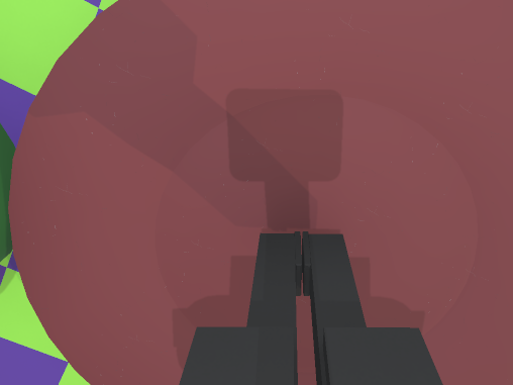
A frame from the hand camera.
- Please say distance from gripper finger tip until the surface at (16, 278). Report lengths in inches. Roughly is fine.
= 5
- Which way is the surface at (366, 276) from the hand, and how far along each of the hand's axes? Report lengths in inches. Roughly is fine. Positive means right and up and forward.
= (1, -1, 0)
